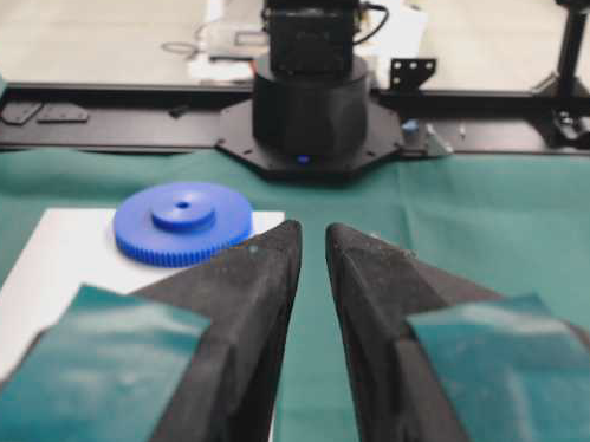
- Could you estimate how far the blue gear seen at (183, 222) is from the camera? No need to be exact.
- Estimated at 62 cm.
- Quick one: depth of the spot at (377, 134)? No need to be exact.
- 79 cm or so.
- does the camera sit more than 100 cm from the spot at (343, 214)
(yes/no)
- no
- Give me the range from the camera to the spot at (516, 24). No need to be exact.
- I'd say 323 cm.
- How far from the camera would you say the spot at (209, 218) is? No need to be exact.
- It's roughly 63 cm from the lens.
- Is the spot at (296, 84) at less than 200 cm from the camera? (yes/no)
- yes
